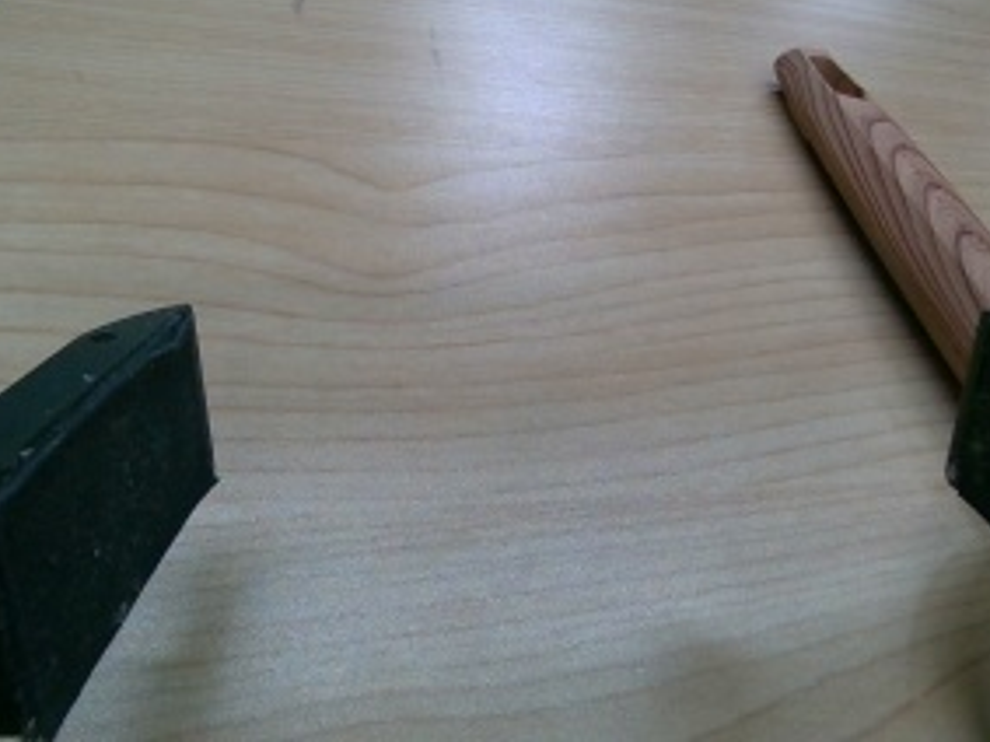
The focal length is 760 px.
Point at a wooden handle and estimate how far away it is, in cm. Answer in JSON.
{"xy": [956, 274], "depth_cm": 15.0}
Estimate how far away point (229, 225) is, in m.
0.147
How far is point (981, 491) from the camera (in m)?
0.081
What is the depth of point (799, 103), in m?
0.197
